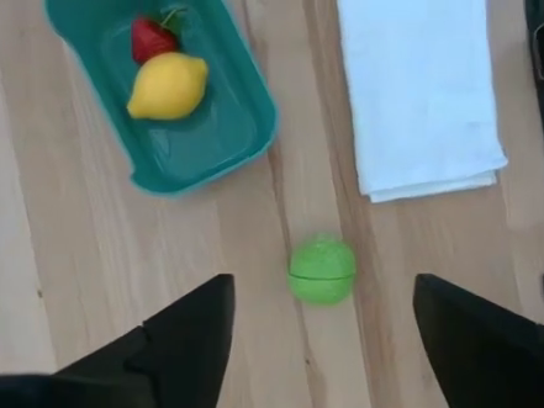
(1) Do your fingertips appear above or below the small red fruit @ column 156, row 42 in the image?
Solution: below
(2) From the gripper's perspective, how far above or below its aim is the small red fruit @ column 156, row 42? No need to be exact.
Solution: up by 0.08 m
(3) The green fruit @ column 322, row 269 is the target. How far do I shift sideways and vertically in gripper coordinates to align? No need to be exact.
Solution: right by 0.01 m, then down by 0.07 m
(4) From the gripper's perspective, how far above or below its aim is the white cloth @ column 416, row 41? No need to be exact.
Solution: up by 0.09 m
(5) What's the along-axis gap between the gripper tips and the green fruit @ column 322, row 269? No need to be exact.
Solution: ~0.15 m
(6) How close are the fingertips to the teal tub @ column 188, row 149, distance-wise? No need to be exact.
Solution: ~0.23 m
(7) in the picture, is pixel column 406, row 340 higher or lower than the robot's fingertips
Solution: lower
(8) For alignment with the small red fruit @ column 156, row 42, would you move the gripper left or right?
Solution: left
